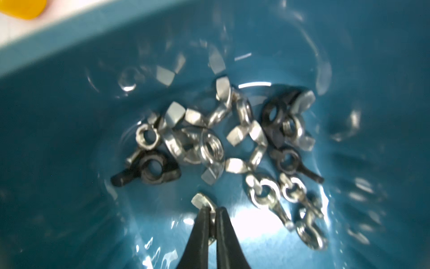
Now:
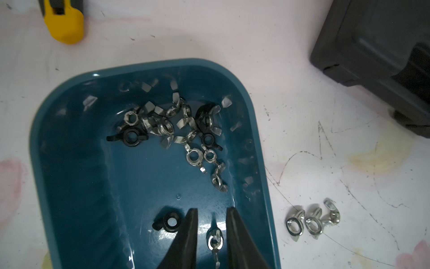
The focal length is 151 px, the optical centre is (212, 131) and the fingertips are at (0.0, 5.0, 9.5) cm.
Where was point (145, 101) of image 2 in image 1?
[167, 104]
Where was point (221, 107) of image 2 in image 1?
[315, 95]
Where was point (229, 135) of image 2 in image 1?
[331, 148]
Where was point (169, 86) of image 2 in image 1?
[207, 67]
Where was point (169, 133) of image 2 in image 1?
[216, 158]
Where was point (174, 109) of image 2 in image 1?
[222, 112]
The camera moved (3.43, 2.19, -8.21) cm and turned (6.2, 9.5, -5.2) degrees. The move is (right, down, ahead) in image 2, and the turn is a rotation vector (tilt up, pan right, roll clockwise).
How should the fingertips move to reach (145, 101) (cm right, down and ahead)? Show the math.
Same point in image 1: (167, 104)
Lens distortion: small, but non-square pixels can throw off triangulation
Depth by eye ≈ 16.7 cm
Right of the camera ≈ -7.4 cm
Down from the camera ≈ -3.1 cm
Offset = (right, down, depth) - fingertips = (-7.4, -3.1, 16.7) - (0.0, 5.0, 9.5) = (-7.4, -8.1, 7.2) cm
Between the fingers? no
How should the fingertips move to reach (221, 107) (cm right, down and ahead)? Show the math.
Same point in image 1: (315, 95)
Lens distortion: small
With the camera's turn undone = (315, 95) rotated by (-6.2, -9.5, 5.2) degrees = (282, 122)
Disparity in x = 282 - 221 = 61 px
Pixels from centre = 282 - 212 = 70 px
Depth = (focal length * move right - pixels from centre * move ahead) / disparity = (151 * 3.43 - 70 * (-8.21)) / 61 = (517.93 - (-574.7)) / 61 = 1092.63 / 61 = 17.9 cm
Right of the camera = (x - centre x) * depth / focal length = (221 - 212) * 17.9 / 151 = 1.1 cm
Down from the camera = (y - centre y) * depth / focal length = (107 - 131) * 17.9 / 151 = -2.8 cm
Offset = (right, down, depth) - fingertips = (1.1, -2.8, 17.9) - (0.0, 5.0, 9.5) = (1.1, -7.8, 8.4) cm
Between the fingers? no
